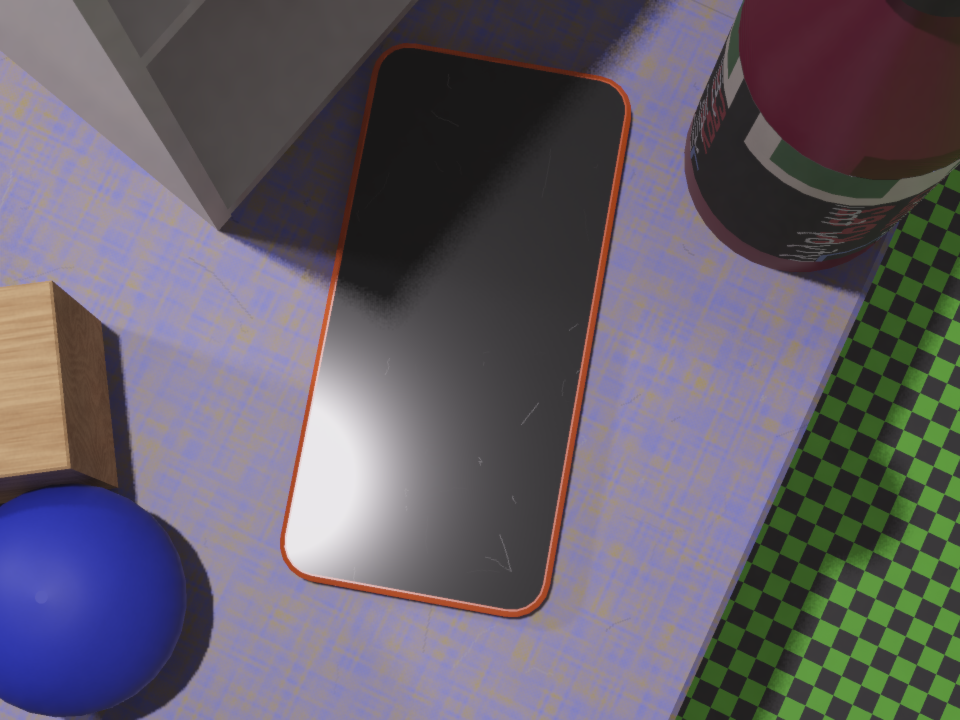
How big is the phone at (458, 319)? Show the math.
Physical size ≈ 15.8 cm
Endpoints: (408, 598), (506, 59)
Size in pixels = √((506 − 408)² + (598 − 59)²) = 548 px
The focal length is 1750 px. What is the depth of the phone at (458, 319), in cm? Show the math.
Distance from the camera = focal length × physical size / size in pixels = 1750 × 15.8 / 548 = 50.5 cm
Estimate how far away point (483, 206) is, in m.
0.502
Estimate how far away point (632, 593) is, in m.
0.494
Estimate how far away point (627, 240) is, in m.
0.510
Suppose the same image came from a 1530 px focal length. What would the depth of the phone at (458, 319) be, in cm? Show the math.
Distance from the camera = focal length × physical size / size in pixels = 1530 × 15.8 / 548 = 44.1 cm
